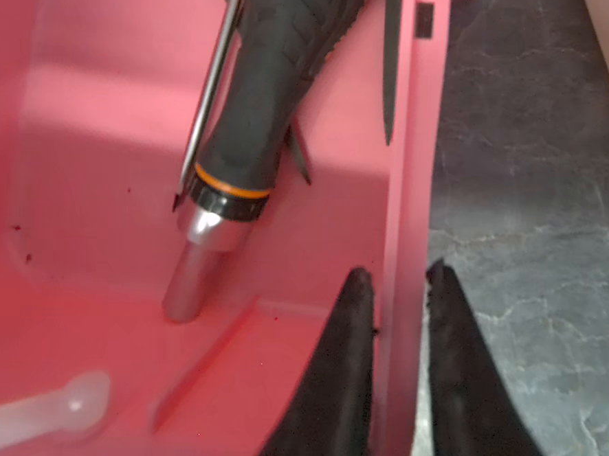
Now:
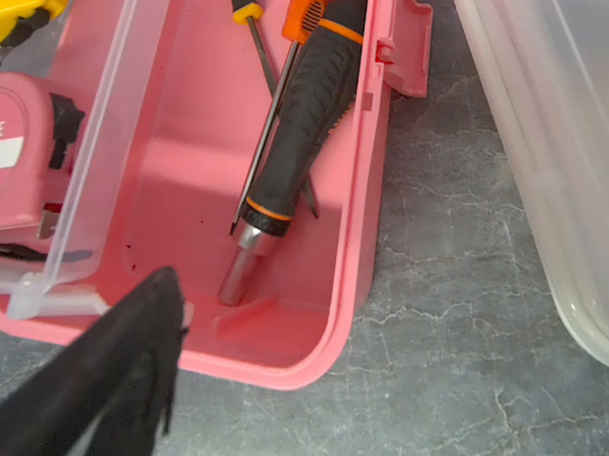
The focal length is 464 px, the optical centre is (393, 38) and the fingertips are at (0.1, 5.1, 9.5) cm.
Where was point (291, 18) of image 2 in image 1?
out of view
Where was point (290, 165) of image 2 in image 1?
[264, 114]
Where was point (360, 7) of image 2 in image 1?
out of view
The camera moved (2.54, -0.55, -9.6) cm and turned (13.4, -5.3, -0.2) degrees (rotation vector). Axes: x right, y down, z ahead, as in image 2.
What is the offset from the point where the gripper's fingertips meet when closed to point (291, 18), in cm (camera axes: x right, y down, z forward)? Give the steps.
Same point in image 1: out of view, so can't triangulate
Depth ≈ 26.1 cm
Right of the camera = (x − centre x) × depth / focal length = (291 − 393) × 26.1 / 464 = -5.7 cm
Down from the camera = (y − centre y) × depth / focal length = (18 − 38) × 26.1 / 464 = -1.1 cm
From the fingertips = (right, down, depth) − fingertips = (-5.7, -1.1, 26.1) − (0.1, 5.1, 9.5) = (-5.8, -6.2, 16.6) cm
Between the fingers? no
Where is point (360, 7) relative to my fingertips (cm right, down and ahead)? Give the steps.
Same point in image 1: out of view, so can't triangulate
Depth ≈ 24.9 cm
Right of the camera ≈ -1.8 cm
Down from the camera ≈ -1.5 cm
From the fingertips = (right, down, depth) − fingertips = (-1.8, -1.5, 24.9) − (0.1, 5.1, 9.5) = (-1.9, -6.6, 15.4) cm
Between the fingers? no
